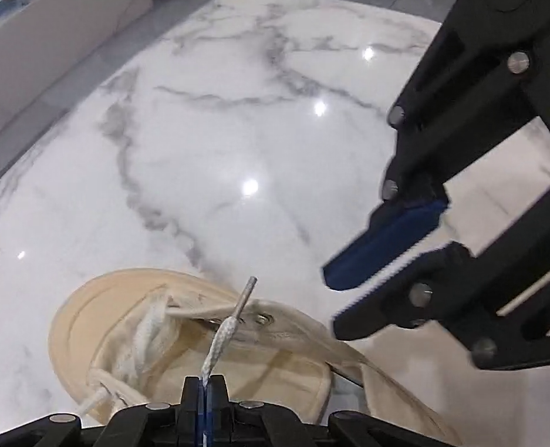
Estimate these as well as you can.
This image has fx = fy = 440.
- From the camera, how far is the spot at pixel (128, 38) in inches? Answer in JSON.
- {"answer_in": 55.9}
- From the camera, how far is the spot at pixel (530, 306) in inches? Answer in JSON.
- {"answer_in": 3.5}
- From the camera, how far is the spot at pixel (523, 288) in inches? Answer in JSON.
- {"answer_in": 4.0}
- From the camera, how far is the spot at pixel (530, 66) in inches? Answer in JSON.
- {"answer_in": 4.1}
- From the camera, how far is the spot at pixel (283, 389) in inches? Answer in JSON.
- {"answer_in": 7.7}
- From the camera, how far is the spot at pixel (515, 187) in inches? Answer in JSON.
- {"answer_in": 12.4}
- Please give distance of the spot at pixel (523, 288) from the spot at pixel (530, 306). Measure in inches. Answer in JSON.
- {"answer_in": 0.5}
